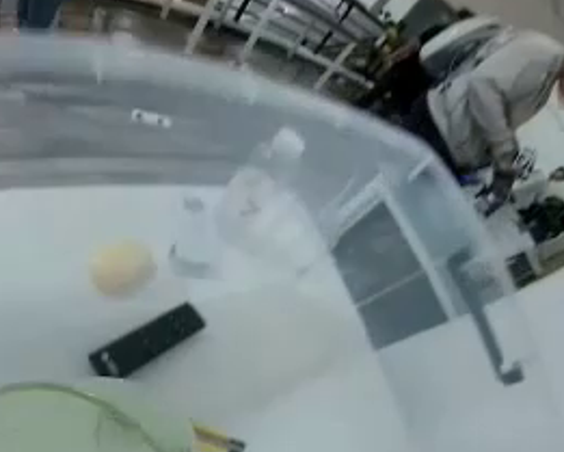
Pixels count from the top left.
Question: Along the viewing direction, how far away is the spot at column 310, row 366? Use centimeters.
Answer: That's 48.6 centimeters.

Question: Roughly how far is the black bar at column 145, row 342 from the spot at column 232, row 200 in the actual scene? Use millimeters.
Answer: Straight line: 255 millimeters.

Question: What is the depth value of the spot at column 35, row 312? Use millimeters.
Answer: Looks like 293 millimeters.

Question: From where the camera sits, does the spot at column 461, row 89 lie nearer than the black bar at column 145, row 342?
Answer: No

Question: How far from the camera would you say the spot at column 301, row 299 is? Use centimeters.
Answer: 55.9 centimeters or so.

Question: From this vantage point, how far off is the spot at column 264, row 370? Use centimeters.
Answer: I'd say 43.1 centimeters.

